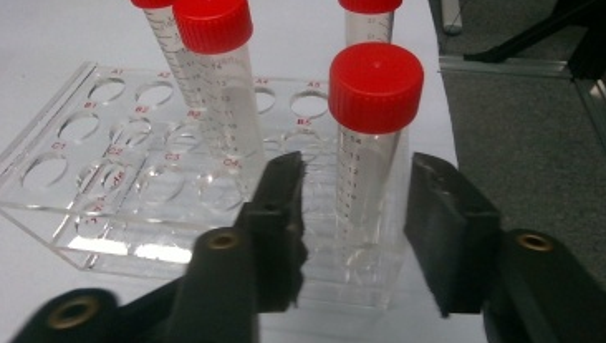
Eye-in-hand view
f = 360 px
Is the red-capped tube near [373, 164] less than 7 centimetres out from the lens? No.
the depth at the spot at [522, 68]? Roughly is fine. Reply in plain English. Maybe 116 centimetres.
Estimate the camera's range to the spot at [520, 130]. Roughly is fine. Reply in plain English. 102 centimetres or so.
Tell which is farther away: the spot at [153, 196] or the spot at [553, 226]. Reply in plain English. Probably the spot at [553, 226].
